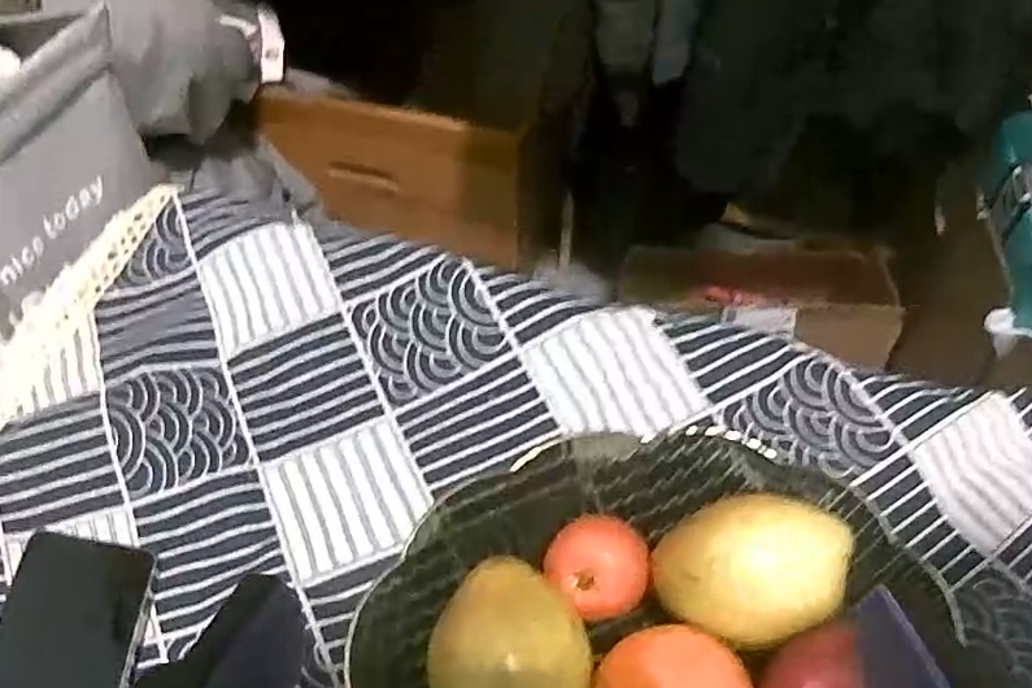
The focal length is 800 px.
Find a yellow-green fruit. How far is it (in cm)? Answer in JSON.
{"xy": [505, 658], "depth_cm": 27.3}
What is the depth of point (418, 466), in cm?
37.6
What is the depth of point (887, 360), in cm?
79.3
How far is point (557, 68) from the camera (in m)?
0.62
